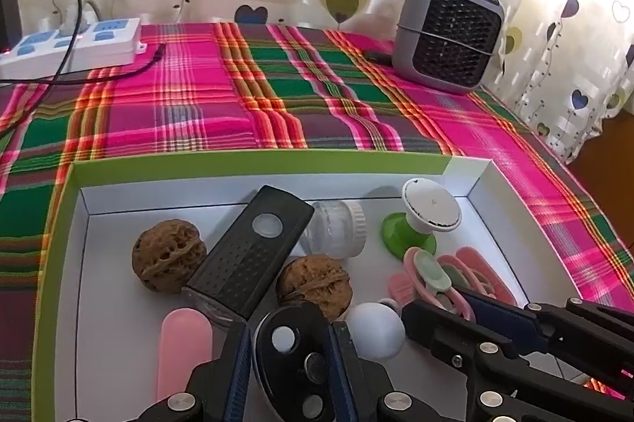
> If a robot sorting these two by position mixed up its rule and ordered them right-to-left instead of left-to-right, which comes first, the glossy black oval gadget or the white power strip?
The glossy black oval gadget
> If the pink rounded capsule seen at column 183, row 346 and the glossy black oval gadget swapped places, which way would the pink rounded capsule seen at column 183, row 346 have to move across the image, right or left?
Right
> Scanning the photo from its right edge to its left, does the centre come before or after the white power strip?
Before
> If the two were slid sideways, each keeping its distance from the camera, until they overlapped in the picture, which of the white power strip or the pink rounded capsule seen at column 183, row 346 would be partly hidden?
The white power strip
